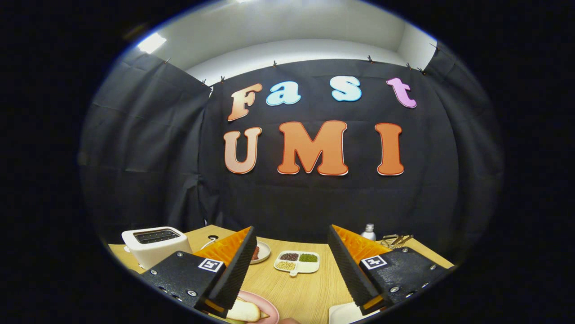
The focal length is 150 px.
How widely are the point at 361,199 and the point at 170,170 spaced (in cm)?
125.4

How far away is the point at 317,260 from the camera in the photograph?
430mm

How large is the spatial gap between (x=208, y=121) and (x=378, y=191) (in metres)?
1.401

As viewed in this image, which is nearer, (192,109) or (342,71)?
(342,71)

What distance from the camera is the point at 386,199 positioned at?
63.1 centimetres

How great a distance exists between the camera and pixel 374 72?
0.711 meters

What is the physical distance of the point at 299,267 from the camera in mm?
385

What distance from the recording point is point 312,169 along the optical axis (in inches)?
30.12

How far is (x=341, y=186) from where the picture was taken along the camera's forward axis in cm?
71.0

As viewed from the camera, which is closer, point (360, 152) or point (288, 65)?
point (360, 152)

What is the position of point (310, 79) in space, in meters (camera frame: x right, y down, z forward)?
(0.128, -0.705, 0.849)

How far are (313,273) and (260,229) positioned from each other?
1.776ft

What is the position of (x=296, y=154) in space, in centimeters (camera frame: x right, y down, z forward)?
(2.7, -8.6, 80.5)

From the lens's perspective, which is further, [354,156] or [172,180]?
[172,180]

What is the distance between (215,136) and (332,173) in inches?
36.54

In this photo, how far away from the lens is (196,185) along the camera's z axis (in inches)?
38.21

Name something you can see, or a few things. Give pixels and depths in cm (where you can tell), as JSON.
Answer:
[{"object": "small bottle", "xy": [369, 231], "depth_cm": 38.6}, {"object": "bread slice", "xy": [245, 311]}, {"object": "white toaster", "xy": [155, 245]}, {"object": "pink plate", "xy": [268, 306]}, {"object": "white tray", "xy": [343, 313]}, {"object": "wooden table", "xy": [310, 292]}]

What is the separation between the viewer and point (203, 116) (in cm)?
111.6
